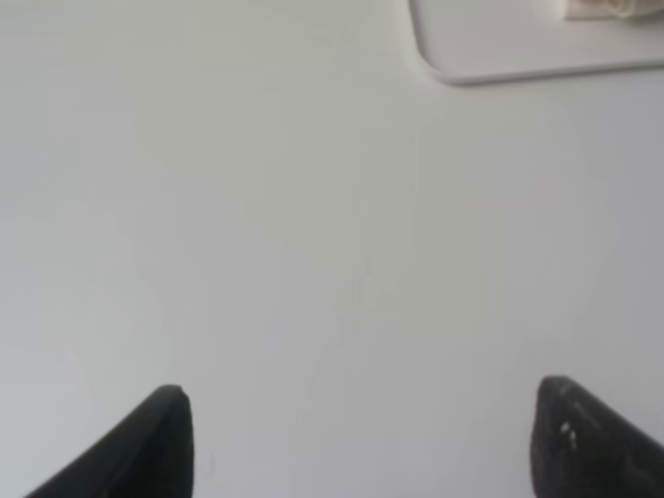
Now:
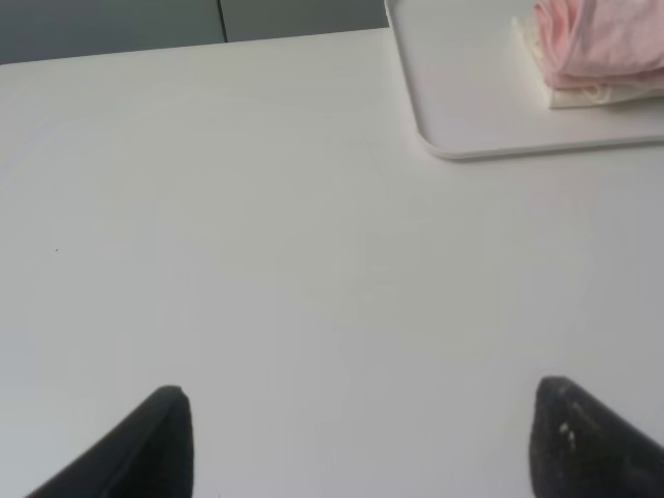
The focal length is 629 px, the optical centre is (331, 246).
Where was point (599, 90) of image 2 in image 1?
[621, 2]
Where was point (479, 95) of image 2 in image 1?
[488, 1]
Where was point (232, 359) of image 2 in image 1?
[223, 324]
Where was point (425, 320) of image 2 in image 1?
[422, 279]
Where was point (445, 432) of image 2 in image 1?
[439, 401]
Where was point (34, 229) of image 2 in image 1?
[1, 173]
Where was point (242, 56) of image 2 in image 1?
out of view
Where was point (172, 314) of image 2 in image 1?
[158, 274]
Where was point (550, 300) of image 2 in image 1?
[551, 256]
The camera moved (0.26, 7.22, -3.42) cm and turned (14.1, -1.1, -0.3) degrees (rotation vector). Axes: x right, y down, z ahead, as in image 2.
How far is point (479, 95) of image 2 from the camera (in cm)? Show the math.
Match in image 1: (488, 1)
Lens distortion: small
With the camera's turn undone = (488, 1) rotated by (-14.1, 1.1, 0.3) degrees = (492, 167)
Shift in y = 167 - 95 = 72 px
Pixels from centre = 167 - 246 = -79 px
Depth = (focal length * move down - pixels from centre * move ahead) / shift = (629 * 7.22 - (-79) * (-3.42)) / 72 = (4541.38 - 270.18) / 72 = 4271.2 / 72 = 59.3 cm
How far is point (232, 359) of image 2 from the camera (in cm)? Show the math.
Match in image 1: (223, 324)
Lens distortion: small
With the camera's turn undone = (223, 324) rotated by (-14.1, 1.1, 0.3) degrees = (228, 488)
Shift in y = 488 - 359 = 129 px
Pixels from centre = 488 - 246 = 242 px
Depth = (focal length * move down - pixels from centre * move ahead) / shift = (629 * 7.22 - 242 * (-3.42)) / 129 = (4541.38 - (-827.64)) / 129 = 5369.02 / 129 = 41.6 cm
